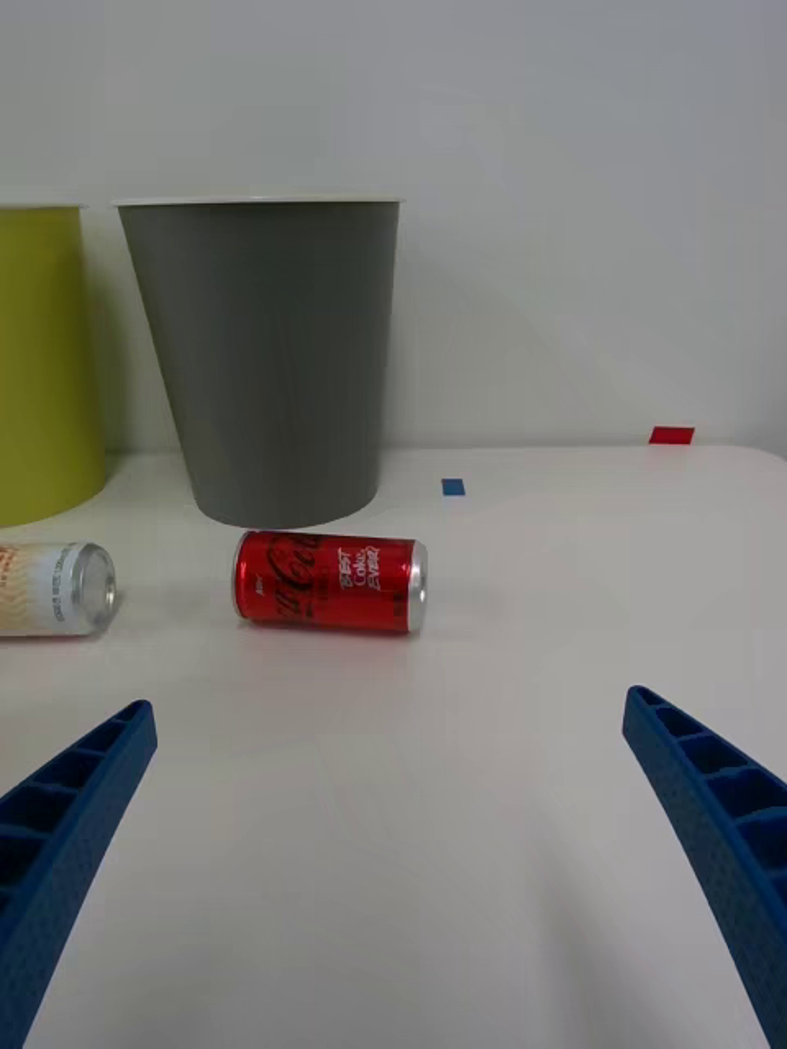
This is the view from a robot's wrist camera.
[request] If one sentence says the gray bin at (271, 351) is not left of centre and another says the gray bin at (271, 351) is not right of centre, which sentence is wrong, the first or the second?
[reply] The first
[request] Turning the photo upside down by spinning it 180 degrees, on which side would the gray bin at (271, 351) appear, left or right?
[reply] Right
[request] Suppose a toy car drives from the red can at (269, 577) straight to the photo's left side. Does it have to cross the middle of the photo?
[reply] No
